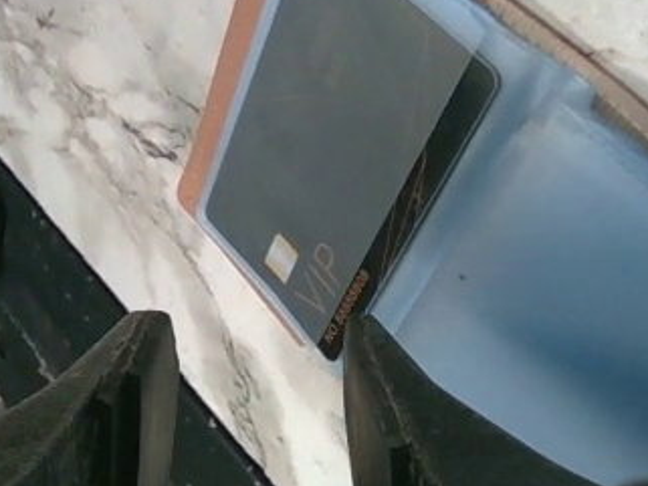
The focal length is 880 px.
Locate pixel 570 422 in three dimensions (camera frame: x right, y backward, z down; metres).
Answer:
(0.045, -0.162, 0.033)

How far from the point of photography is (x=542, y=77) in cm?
14.7

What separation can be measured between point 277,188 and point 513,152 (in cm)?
6.9

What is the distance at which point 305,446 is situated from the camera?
0.789 ft

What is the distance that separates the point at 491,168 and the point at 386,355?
2.09 inches

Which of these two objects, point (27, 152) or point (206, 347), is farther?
point (27, 152)

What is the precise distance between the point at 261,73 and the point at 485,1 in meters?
0.059

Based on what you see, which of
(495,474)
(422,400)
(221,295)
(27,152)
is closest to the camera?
(495,474)

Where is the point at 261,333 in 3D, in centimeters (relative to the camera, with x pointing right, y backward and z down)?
(-1.8, -24.2, 2.5)

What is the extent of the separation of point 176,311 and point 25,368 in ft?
0.459

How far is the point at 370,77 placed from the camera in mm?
174

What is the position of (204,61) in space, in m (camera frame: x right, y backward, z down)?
(-0.032, -0.230, -0.048)

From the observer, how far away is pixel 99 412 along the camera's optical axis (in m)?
0.097

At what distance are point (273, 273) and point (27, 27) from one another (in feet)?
0.505

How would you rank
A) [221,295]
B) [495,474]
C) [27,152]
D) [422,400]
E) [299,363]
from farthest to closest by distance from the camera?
[27,152] → [221,295] → [299,363] → [422,400] → [495,474]

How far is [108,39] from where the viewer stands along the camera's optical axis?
0.868 ft

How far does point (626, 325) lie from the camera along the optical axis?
14.7 centimetres

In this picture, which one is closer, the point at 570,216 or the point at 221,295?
the point at 570,216

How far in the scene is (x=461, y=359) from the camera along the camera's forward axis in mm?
178

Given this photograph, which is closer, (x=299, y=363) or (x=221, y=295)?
(x=299, y=363)

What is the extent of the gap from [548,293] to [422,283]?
0.100 feet

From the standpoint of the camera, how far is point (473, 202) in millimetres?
163

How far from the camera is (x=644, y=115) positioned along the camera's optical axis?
0.141 meters
